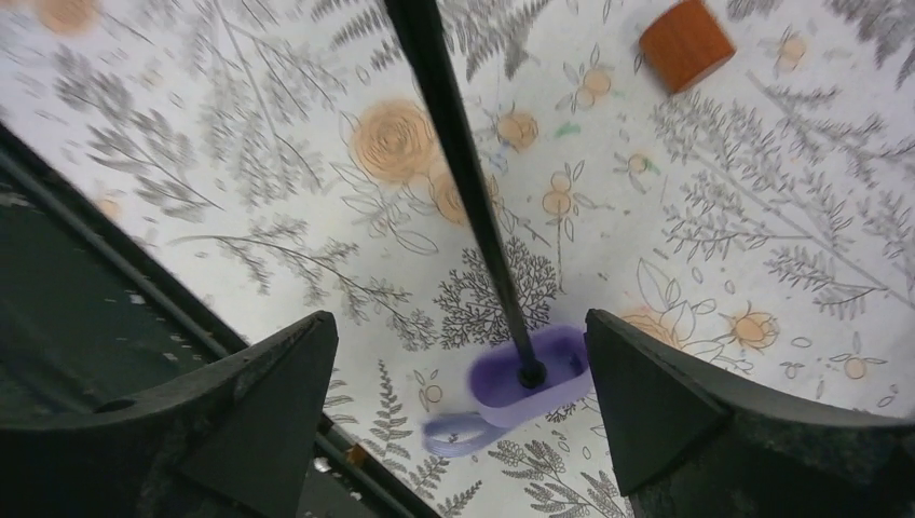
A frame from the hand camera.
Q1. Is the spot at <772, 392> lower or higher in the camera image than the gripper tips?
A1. lower

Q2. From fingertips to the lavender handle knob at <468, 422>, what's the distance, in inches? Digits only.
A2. 3.0

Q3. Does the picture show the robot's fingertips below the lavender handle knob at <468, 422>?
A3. no

